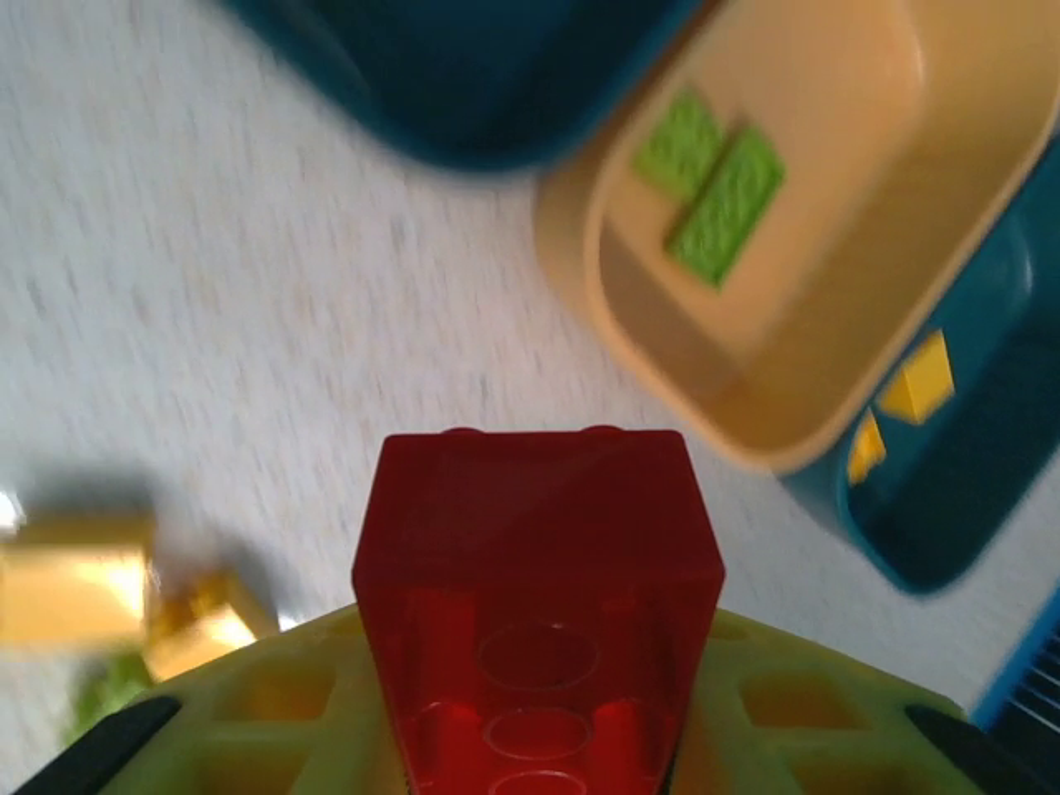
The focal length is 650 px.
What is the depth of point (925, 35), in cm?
30.9
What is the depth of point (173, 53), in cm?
19.6
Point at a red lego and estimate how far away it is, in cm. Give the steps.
Position in the image: (539, 572)
Endpoints: (361, 611), (713, 611)
Apparent size = 713 - 361 = 352 px
True size ≈ 3.2 cm
Depth = focal length · true size / apparent size = 650 · 3.2 / 352 = 5.9 cm
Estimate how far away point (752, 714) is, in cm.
6.3
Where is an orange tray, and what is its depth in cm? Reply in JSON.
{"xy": [903, 111], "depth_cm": 32.6}
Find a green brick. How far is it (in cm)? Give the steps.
Position in the image: (716, 231)
Endpoints: (691, 269), (771, 147)
Apparent size = √((771 - 691)² + (269 - 147)²) = 146 px
True size ≈ 6.4 cm
Depth = focal length · true size / apparent size = 650 · 6.4 / 146 = 28.5 cm
